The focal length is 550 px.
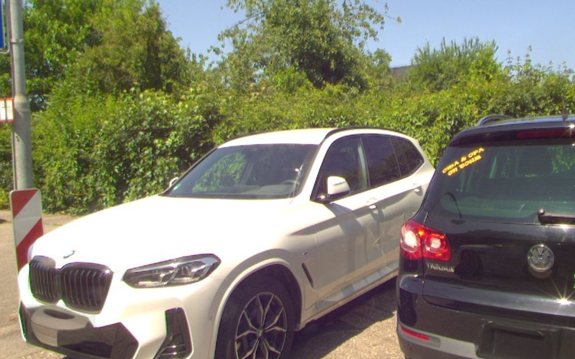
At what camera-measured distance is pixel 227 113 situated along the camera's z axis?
1072cm

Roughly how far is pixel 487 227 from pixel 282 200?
1863 mm

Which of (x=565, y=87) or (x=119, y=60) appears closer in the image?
(x=565, y=87)

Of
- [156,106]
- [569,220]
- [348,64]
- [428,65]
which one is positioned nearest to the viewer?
[569,220]

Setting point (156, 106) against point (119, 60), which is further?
point (119, 60)

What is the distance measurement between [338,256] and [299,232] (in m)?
0.53

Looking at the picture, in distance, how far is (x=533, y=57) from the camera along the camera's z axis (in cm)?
761

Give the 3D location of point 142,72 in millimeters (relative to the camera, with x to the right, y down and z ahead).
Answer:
(-4317, -3105, 16823)

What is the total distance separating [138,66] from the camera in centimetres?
1677

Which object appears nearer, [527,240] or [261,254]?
[527,240]

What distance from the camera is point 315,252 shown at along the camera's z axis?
13.1ft

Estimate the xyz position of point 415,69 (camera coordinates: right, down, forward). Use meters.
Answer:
(6.79, -5.56, 28.36)

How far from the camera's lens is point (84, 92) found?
20323 millimetres

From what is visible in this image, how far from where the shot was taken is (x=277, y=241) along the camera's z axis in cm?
370

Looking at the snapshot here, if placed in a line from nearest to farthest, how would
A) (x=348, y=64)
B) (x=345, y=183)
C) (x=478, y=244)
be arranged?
(x=478, y=244) → (x=345, y=183) → (x=348, y=64)

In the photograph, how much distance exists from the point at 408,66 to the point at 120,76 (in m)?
16.5

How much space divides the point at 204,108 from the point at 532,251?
9417 mm

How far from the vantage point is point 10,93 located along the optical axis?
25021 mm

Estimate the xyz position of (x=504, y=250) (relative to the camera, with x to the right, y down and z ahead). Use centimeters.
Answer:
(99, 31, 242)

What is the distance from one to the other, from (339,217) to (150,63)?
1446 centimetres

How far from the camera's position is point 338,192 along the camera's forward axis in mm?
4223

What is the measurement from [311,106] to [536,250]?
8132 millimetres

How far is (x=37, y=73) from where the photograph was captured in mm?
26851
